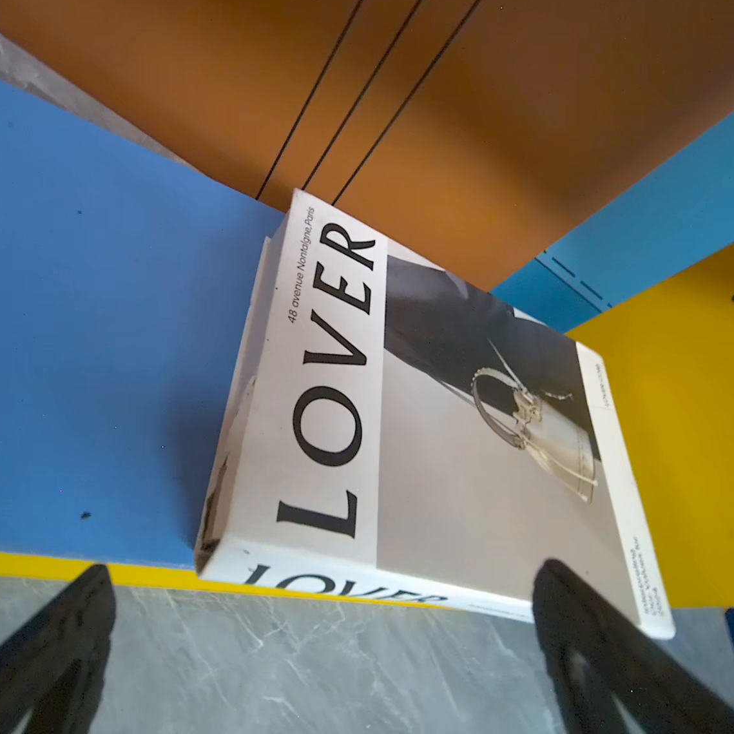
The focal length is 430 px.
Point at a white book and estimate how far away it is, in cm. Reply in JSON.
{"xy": [421, 461], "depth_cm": 20.8}
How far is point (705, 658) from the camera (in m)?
0.545
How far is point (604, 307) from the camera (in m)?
0.485
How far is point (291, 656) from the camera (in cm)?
30.6
